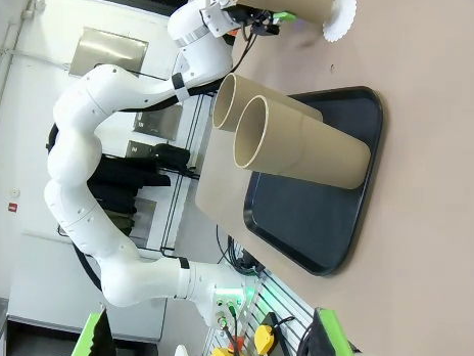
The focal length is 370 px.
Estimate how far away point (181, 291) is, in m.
0.97
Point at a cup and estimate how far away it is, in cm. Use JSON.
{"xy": [280, 141], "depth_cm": 38.2}
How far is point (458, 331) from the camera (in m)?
0.27
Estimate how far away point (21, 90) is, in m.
3.91
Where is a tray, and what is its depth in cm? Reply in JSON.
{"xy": [307, 219], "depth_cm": 55.1}
